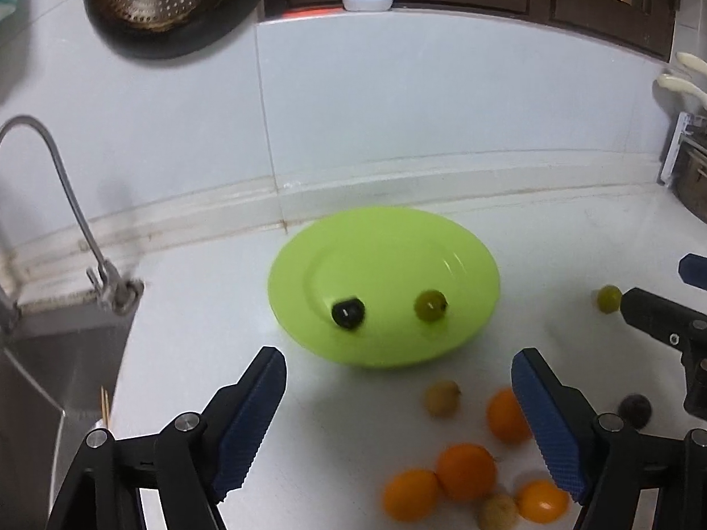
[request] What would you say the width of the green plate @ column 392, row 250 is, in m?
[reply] 0.216 metres
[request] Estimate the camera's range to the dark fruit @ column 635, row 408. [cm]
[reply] 20.4 centimetres
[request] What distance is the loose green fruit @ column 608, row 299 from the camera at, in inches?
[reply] 11.9 inches
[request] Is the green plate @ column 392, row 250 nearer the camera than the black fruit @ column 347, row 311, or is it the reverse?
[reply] The black fruit
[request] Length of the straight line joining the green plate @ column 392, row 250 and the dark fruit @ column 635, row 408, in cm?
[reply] 28.2 centimetres
